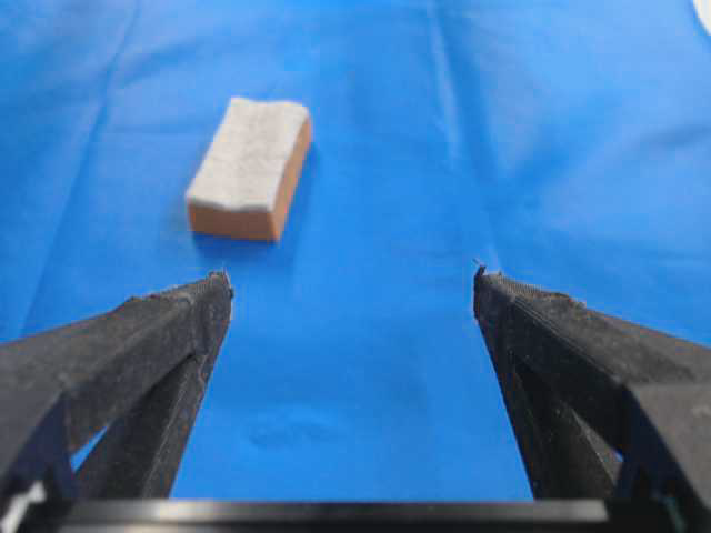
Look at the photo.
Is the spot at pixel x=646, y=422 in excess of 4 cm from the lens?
Yes
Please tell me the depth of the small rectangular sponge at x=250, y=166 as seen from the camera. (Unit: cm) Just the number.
44.9
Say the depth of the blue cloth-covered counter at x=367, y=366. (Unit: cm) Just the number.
37.2
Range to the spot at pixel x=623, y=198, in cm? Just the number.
45.7
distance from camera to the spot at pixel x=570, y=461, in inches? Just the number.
4.9
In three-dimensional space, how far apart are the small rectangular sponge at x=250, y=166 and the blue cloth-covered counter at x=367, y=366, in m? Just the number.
0.156
